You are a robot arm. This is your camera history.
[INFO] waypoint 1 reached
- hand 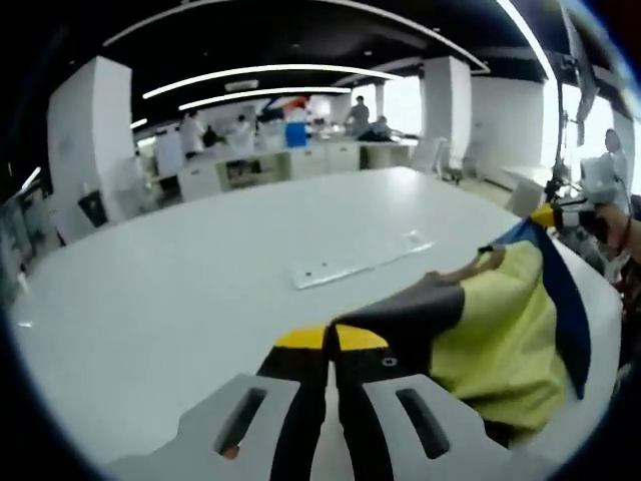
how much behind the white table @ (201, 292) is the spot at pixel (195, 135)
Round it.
approximately 2.8 m
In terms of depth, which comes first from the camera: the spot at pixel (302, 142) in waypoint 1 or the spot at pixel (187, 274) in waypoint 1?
the spot at pixel (187, 274) in waypoint 1
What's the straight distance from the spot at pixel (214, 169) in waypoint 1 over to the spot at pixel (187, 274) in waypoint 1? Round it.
approximately 1.8 m
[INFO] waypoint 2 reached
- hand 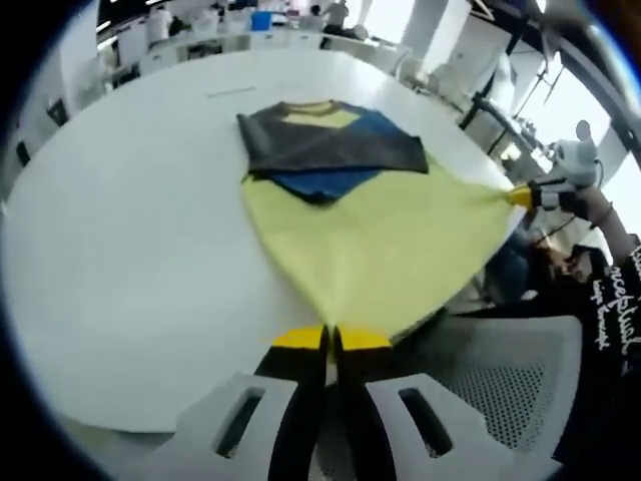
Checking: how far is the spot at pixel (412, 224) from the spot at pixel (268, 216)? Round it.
approximately 0.2 m
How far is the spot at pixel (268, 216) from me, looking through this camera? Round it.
approximately 0.2 m
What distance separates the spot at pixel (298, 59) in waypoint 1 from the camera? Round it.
approximately 3.7 m
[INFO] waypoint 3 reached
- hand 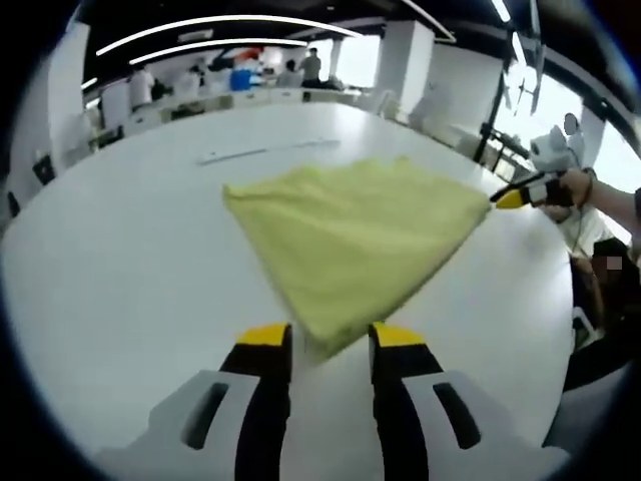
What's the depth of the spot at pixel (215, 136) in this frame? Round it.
approximately 0.4 m
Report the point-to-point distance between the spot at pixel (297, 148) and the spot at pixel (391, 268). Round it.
approximately 0.3 m
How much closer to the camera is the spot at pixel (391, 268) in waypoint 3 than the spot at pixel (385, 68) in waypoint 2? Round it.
1.8 m
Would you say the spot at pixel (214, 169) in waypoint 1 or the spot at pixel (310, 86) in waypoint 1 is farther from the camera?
the spot at pixel (310, 86) in waypoint 1
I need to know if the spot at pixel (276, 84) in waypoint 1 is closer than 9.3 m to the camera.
yes
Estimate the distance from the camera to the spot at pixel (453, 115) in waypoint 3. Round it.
approximately 3.4 m
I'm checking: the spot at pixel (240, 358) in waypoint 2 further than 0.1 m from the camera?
yes
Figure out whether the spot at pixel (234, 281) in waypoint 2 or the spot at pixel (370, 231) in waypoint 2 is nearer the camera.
the spot at pixel (234, 281) in waypoint 2
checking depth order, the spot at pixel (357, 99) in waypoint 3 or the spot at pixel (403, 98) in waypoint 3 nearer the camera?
the spot at pixel (357, 99) in waypoint 3
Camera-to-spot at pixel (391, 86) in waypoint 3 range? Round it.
approximately 3.4 m
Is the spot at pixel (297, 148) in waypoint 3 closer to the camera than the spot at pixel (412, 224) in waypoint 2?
no
